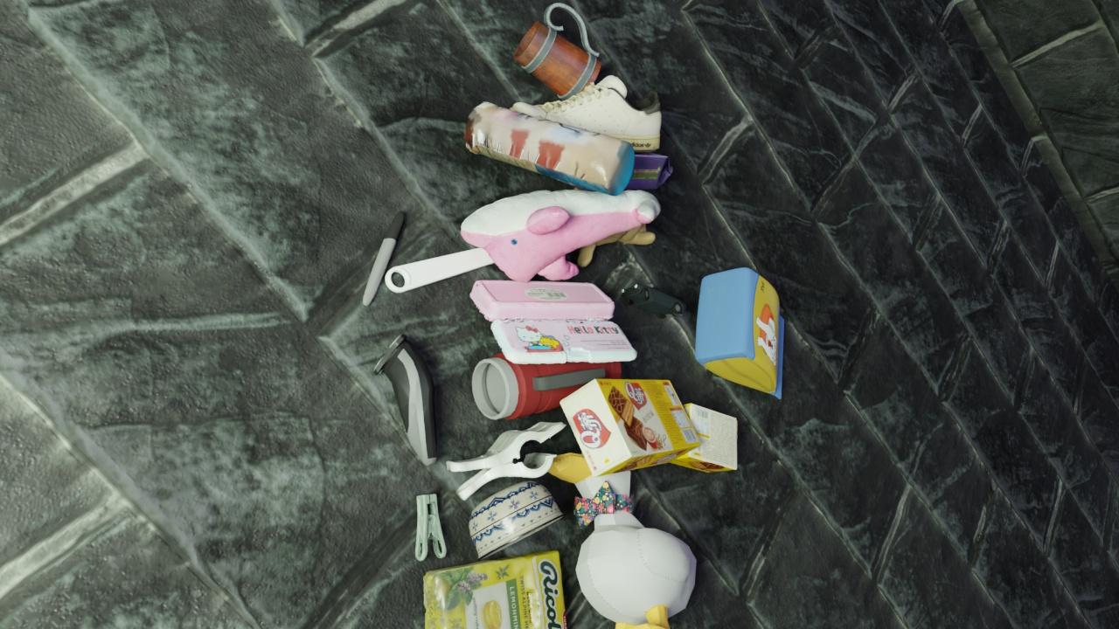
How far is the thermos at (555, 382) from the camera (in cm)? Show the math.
Edge pixels: (475, 366), (620, 377)
Real size across the view ≈ 19.0 cm
Size in pixels = √((620 − 475)² + (377 − 366)²) = 145 px
Focal length ≈ 800 px
Distance = focal length × real size / size in pixels = 800 × 19.0 / 145 = 104.8 cm
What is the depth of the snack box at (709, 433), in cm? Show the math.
Edge pixels: (702, 406), (702, 471)
Real size across the view ≈ 9.9 cm
Size in pixels = 471 − 406 = 65 px
Distance = focal length × real size / size in pixels = 800 × 9.9 / 65 = 121.8 cm
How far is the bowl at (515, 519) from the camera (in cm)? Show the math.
Edge pixels: (470, 537), (552, 496)
Real size across the view ≈ 11.0 cm
Size in pixels = √((552 − 470)² + (537 − 496)²) = 92 px
Distance = focal length × real size / size in pixels = 800 × 11.0 / 92 = 95.7 cm
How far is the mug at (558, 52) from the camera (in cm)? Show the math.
Edge pixels: (532, 25), (595, 80)
Real size across the view ≈ 12.6 cm
Size in pixels = √((595 − 532)² + (80 − 25)²) = 84 px
Distance = focal length × real size / size in pixels = 800 × 12.6 / 84 = 120.0 cm
